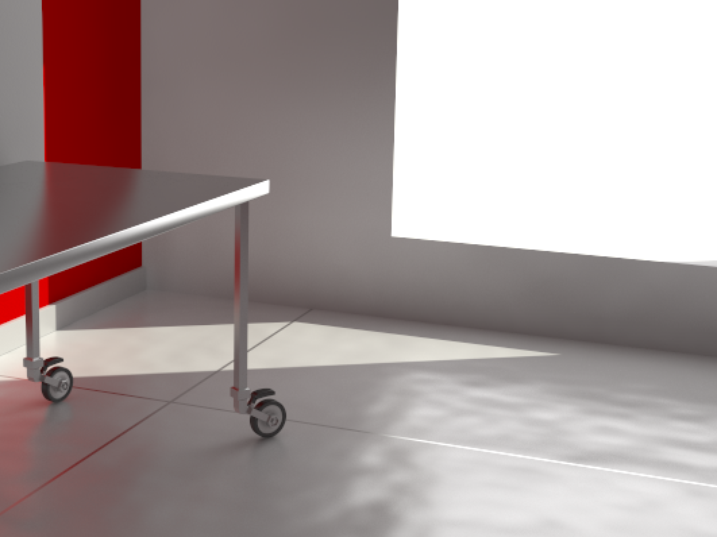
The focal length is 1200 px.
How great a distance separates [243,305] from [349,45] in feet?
4.79

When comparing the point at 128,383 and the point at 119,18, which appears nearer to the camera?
the point at 128,383

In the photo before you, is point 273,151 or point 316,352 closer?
point 316,352

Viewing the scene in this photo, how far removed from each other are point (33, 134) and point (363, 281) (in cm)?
144

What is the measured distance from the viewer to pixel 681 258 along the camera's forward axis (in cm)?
402

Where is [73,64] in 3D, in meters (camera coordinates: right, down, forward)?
(-0.97, -0.69, 4.00)

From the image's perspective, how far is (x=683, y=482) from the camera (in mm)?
2949

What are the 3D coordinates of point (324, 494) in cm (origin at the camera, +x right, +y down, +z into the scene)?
(-8, 52, 281)

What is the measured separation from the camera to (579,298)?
4.08m

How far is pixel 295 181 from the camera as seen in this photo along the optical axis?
4326mm

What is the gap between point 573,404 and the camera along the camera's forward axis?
3477 millimetres

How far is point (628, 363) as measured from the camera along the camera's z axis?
12.7ft

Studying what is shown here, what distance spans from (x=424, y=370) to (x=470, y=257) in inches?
23.1

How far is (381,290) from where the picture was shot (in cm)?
430

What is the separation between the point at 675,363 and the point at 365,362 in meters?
1.00

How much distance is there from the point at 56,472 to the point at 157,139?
1.87m

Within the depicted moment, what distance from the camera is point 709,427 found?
3329mm

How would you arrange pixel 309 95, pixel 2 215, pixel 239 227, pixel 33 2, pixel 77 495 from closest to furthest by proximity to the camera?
pixel 2 215, pixel 77 495, pixel 239 227, pixel 33 2, pixel 309 95

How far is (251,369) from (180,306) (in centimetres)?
78

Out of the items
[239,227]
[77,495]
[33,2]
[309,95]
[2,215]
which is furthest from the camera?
[309,95]

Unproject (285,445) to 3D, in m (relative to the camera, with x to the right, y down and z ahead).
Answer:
(-0.19, 0.45, 3.09)

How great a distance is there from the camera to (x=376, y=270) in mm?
4293

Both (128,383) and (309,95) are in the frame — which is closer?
(128,383)
